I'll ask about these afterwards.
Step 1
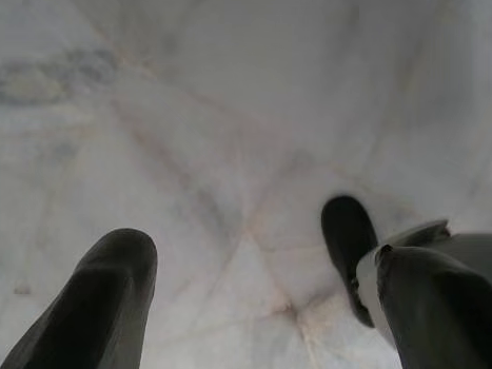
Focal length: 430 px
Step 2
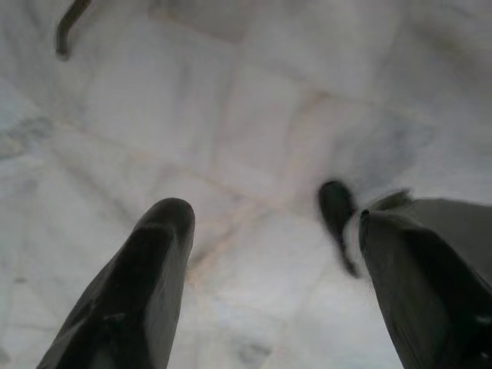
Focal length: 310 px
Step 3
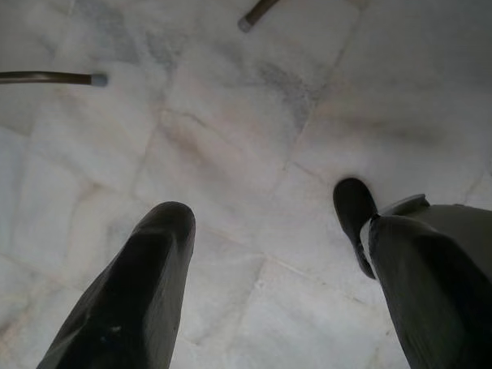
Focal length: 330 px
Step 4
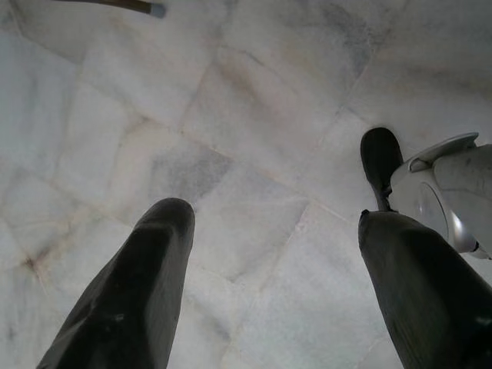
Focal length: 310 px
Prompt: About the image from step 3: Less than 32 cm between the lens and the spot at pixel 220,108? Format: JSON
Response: {"value": false}

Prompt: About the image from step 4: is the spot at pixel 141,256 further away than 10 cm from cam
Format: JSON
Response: {"value": false}

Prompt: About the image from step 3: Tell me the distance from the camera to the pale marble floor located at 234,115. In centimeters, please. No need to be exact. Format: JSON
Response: {"value_cm": 66}

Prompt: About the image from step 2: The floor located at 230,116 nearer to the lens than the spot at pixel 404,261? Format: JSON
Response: {"value": false}

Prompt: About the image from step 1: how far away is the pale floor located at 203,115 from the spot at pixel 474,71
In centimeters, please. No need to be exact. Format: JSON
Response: {"value_cm": 40}

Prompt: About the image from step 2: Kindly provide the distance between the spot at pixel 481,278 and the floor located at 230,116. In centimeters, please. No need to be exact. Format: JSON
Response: {"value_cm": 64}

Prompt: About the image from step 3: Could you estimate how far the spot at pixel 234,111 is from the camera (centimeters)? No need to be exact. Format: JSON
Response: {"value_cm": 66}

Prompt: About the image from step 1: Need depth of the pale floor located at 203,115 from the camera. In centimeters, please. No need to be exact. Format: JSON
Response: {"value_cm": 67}

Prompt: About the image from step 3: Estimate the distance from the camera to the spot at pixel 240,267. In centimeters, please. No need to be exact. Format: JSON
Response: {"value_cm": 68}

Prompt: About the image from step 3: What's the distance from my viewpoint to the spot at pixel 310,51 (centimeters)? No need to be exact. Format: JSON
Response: {"value_cm": 62}

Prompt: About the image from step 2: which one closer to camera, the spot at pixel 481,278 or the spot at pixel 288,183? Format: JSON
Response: {"value": "spot at pixel 481,278"}

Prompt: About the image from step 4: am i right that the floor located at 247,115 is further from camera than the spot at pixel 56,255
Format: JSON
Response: {"value": false}

